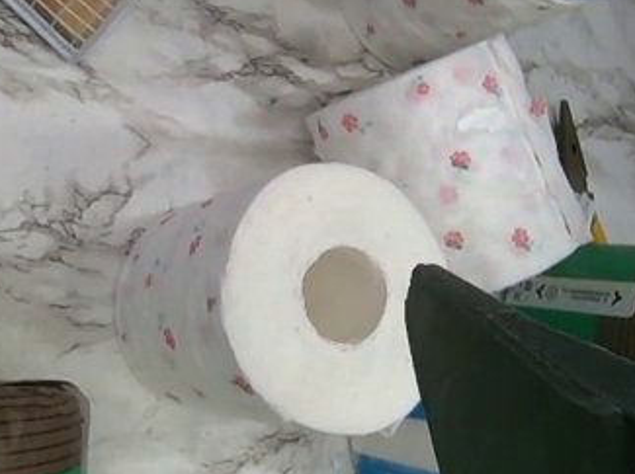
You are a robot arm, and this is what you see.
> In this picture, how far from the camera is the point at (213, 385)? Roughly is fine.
31 cm
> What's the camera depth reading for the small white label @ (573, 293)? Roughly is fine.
46 cm
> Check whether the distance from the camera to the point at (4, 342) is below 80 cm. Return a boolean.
True
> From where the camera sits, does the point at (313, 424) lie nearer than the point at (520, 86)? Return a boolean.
True
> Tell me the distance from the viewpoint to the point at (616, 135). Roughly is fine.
61 cm
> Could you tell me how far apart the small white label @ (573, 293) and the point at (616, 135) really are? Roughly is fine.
20 cm
